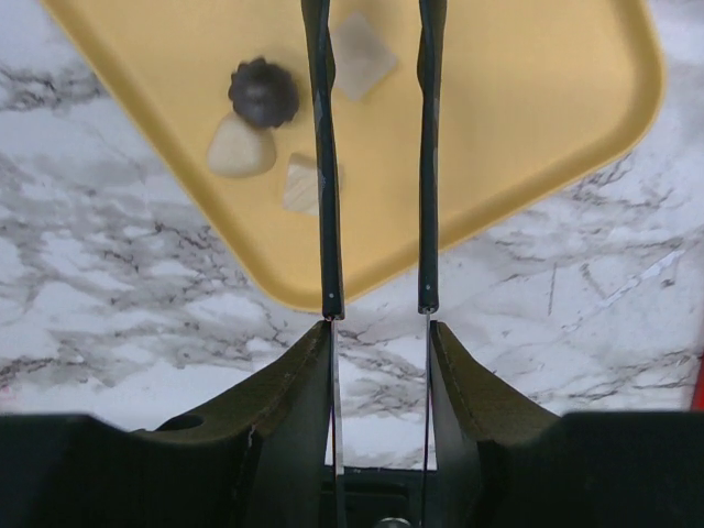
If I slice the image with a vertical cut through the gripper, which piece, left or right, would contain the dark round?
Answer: left
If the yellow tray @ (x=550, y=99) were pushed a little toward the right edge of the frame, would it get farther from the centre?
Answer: yes
